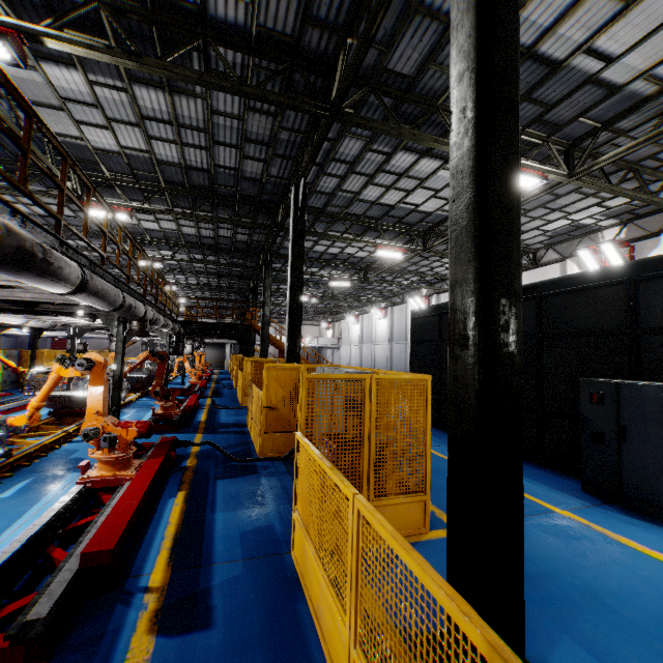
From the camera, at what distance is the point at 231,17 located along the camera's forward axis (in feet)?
21.8

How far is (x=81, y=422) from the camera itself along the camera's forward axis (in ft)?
32.6

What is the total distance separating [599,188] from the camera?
34.1 ft

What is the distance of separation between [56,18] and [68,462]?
28.4 feet

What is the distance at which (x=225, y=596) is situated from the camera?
340 cm

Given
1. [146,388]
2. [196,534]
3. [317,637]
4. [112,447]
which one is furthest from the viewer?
[146,388]

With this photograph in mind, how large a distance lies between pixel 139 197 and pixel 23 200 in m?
5.81

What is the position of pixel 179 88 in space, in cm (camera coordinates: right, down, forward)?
(-388, -622, 848)

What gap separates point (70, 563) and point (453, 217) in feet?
16.2

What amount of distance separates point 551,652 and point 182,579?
11.9 ft

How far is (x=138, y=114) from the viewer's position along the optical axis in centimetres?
937

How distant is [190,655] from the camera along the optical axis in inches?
107

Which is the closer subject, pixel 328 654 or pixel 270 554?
pixel 328 654

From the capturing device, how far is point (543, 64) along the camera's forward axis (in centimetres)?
747

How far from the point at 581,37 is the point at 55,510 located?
1234 cm

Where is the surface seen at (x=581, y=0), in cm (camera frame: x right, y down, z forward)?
(457, -605, 606)

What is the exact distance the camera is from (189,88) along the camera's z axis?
334 inches

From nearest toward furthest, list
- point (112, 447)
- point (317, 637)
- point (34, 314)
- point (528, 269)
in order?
1. point (317, 637)
2. point (112, 447)
3. point (34, 314)
4. point (528, 269)

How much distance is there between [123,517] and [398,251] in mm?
15243

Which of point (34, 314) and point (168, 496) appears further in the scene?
point (34, 314)

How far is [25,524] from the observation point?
4.63 metres

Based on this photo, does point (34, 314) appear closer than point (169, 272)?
Yes

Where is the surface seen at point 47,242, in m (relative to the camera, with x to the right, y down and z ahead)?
(-4.09, -1.28, 4.77)
